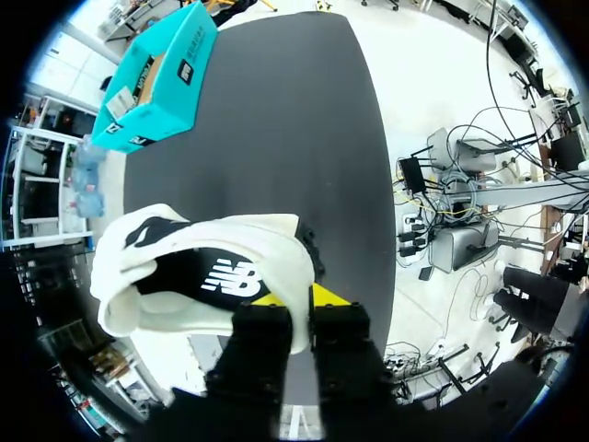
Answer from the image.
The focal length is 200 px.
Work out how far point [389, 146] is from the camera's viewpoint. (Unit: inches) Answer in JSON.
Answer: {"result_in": 37.9}
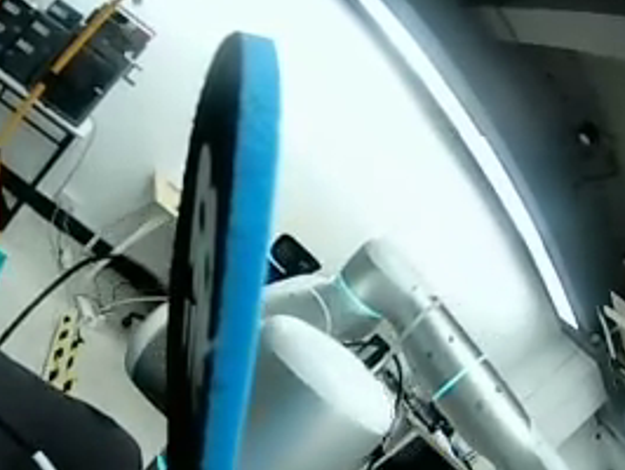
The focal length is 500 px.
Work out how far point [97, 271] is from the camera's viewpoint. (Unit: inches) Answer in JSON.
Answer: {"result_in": 123.8}
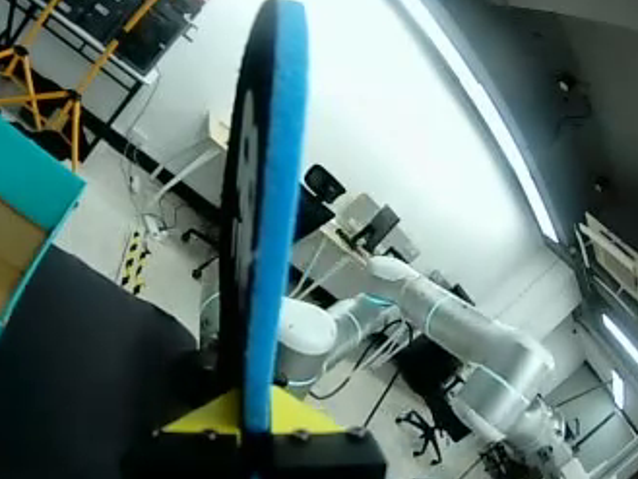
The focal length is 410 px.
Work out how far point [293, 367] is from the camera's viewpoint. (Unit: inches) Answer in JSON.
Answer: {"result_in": 23.0}
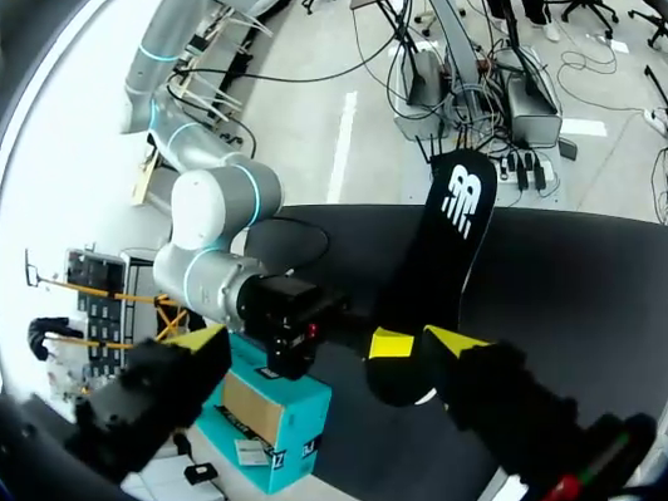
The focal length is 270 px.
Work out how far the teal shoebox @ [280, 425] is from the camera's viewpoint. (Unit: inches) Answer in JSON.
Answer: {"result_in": 15.8}
